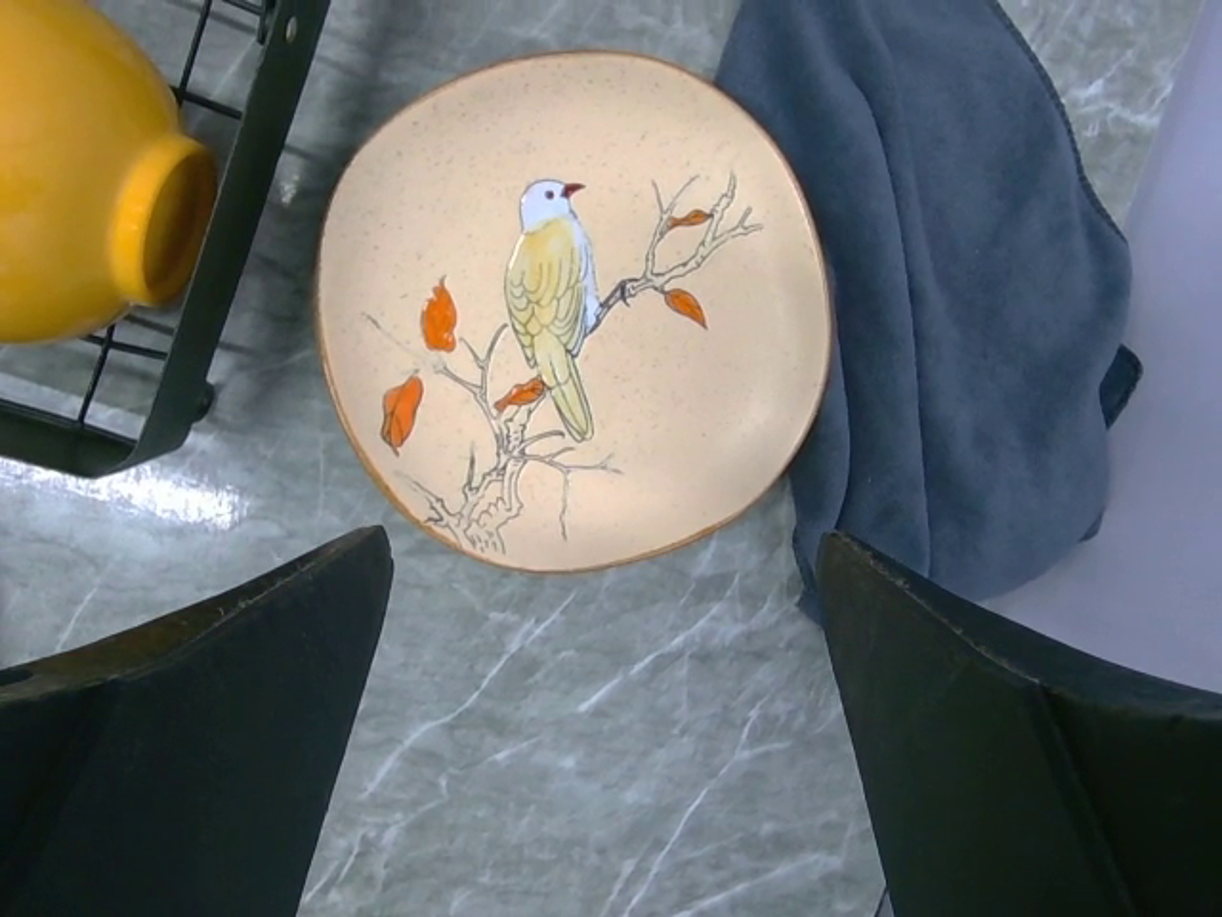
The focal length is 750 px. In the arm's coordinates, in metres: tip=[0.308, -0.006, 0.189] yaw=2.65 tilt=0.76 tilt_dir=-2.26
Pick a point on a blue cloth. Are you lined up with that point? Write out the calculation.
Blue cloth: at (957, 447)
Spot straight below the gripper: (542, 446)
Gap right in the image ≈ 0.186 m
Gap up in the image ≈ -0.005 m
Image right, in the arm's axes = (cos(yaw), sin(yaw)) = (cos(2.65), sin(2.65)) = (-0.882, 0.472)
Image up, in the arm's axes = (-sin(yaw), cos(yaw)) = (-0.472, -0.882)
Move = gap right * image right + gap up * image up = 0.186 * (-0.882, 0.472) + (-0.005) * (-0.472, -0.882) = (-0.162, 0.092) m
Goal = tip + move = (0.308, -0.006) + (-0.162, 0.092) = (0.146, 0.086) m
Length of the move = sqrt((-0.162)^2 + 0.092^2) = 0.186 m
Lined up (within 0.02 m)? 0.186 >= 0.02, so no
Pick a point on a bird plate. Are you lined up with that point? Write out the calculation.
Bird plate: at (575, 310)
Spot straight below the gripper: (542, 446)
Gap right in the image ≈ 0.015 m
Gap up in the image ≈ 0.055 m
Image right, in the arm's axes = (cos(yaw), sin(yaw)) = (cos(2.65), sin(2.65)) = (-0.882, 0.472)
Image up, in the arm's axes = (-sin(yaw), cos(yaw)) = (-0.472, -0.882)
Move = gap right * image right + gap up * image up = 0.015 * (-0.882, 0.472) + 0.055 * (-0.472, -0.882) = (-0.039, -0.041) m
Goal = tip + move = (0.308, -0.006) + (-0.039, -0.041) = (0.269, -0.047) m
Length of the move = sqrt((-0.039)^2 + (-0.041)^2) = 0.057 m
Lined up (within 0.02 m)? 0.057 >= 0.02, so no
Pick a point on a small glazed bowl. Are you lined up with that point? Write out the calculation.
Small glazed bowl: at (107, 191)
Spot straight below the gripper: (542, 446)
Gap right in the image ≈ -0.121 m
Gap up in the image ≈ 0.082 m
Image right, in the arm's axes = (cos(yaw), sin(yaw)) = (cos(2.65), sin(2.65)) = (-0.882, 0.472)
Image up, in the arm's axes = (-sin(yaw), cos(yaw)) = (-0.472, -0.882)
Move = gap right * image right + gap up * image up = -0.121 * (-0.882, 0.472) + 0.082 * (-0.472, -0.882) = (0.068, -0.129) m
Goal = tip + move = (0.308, -0.006) + (0.068, -0.129) = (0.376, -0.135) m
Length of the move = sqrt(0.068^2 + (-0.129)^2) = 0.146 m
Lined up (within 0.02 m)? 0.146 >= 0.02, so no
